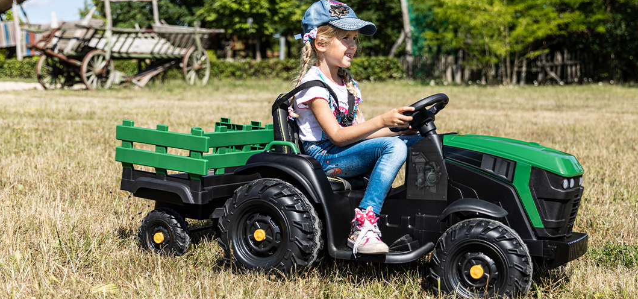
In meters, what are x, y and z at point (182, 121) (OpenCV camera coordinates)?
(-2.16, -0.45, 9.42)

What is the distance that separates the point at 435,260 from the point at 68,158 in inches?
179

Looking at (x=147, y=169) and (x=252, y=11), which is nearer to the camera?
(x=147, y=169)

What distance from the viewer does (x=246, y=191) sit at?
3.09 meters

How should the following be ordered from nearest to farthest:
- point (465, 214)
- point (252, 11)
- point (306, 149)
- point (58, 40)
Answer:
point (465, 214) < point (306, 149) < point (58, 40) < point (252, 11)

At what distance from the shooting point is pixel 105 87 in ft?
57.6

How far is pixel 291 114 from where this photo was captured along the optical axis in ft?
10.6

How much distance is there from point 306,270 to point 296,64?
24758mm

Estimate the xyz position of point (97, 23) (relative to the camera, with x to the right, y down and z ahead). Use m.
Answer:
(-6.28, -3.58, 16.84)

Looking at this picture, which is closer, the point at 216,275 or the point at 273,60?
the point at 216,275

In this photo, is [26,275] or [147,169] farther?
[147,169]

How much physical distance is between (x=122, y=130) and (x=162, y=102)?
9927 mm

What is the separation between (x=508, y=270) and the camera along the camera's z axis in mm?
2551

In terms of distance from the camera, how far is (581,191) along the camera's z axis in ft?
9.28

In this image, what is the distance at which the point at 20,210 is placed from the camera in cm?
404

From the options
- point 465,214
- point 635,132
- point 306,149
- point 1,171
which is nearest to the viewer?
point 465,214

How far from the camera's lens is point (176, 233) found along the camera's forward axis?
3.43 m

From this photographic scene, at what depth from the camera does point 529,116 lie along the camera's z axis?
11.1 meters

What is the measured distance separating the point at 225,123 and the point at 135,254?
3.53 ft

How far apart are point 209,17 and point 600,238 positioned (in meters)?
45.2

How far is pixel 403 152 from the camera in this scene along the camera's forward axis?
9.45 feet

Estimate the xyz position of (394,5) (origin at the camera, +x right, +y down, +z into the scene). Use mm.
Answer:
(5722, -10908, 44749)

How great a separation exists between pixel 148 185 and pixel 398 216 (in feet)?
4.89
